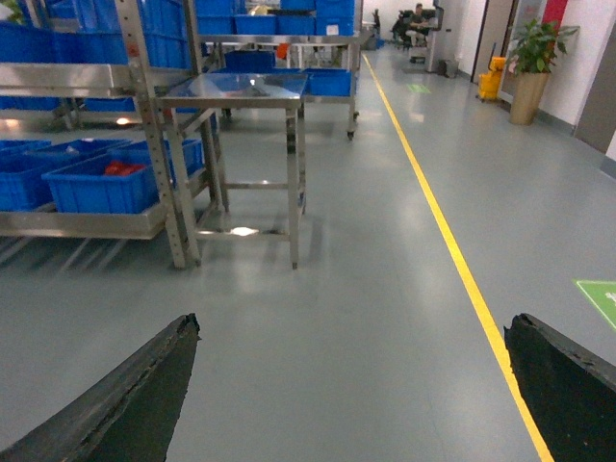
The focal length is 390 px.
camera-to-pixel [39, 210] distance (cm) ... 156
foreground pick, pixel [176, 366] vs pixel [281, 99] ... pixel [176, 366]
lens-to-pixel [55, 56] distance (cm) ... 170
pixel [130, 192] z distance from camera (cm) ... 151
